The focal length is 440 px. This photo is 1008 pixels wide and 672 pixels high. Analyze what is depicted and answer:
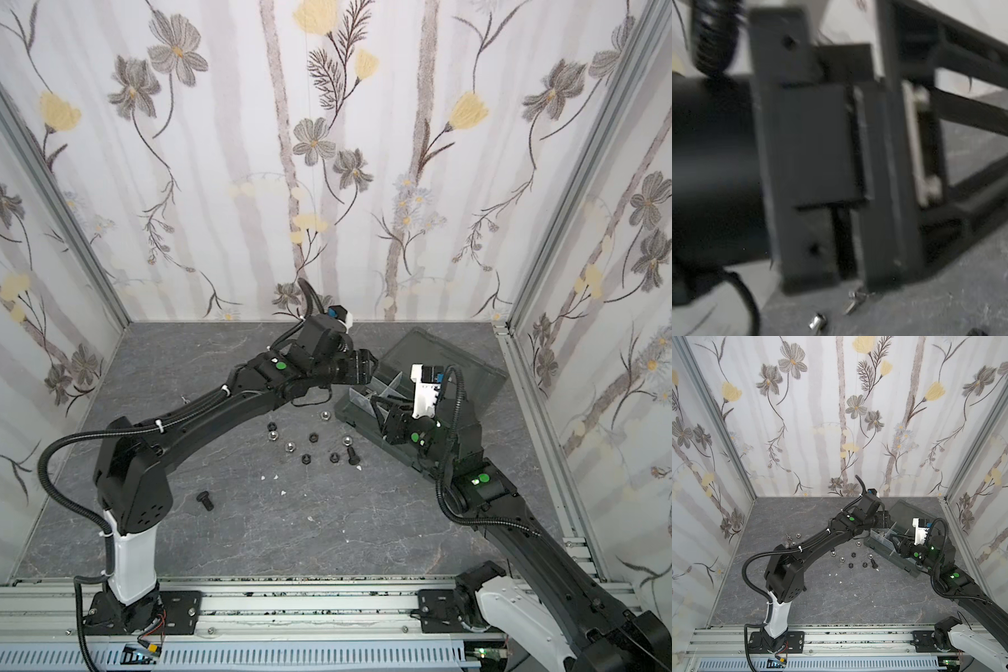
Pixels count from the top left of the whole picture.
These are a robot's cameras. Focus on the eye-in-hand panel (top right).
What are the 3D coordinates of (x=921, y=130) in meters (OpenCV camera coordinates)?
(0.021, -0.009, 0.114)

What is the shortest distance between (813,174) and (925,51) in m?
0.039

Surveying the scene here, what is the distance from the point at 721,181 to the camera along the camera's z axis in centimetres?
14.0

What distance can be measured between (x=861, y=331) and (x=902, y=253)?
488 mm

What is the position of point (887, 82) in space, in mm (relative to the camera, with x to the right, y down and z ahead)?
(12, -19, 107)

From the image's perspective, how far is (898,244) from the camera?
0.351 feet

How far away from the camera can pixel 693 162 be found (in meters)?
0.141

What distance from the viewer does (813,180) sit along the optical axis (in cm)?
11.4

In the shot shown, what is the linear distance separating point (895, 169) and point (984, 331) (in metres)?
0.362

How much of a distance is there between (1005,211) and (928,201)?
22 millimetres

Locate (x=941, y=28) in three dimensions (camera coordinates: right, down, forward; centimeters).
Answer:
(2.5, -3.3, 11.1)

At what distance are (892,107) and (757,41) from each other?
0.113 feet

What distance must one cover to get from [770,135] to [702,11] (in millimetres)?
46

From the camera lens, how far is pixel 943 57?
11.3 centimetres

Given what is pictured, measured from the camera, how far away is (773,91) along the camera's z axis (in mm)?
117

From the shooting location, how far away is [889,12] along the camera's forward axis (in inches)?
4.24

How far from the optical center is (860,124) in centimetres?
11.1

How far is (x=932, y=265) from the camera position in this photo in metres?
0.108
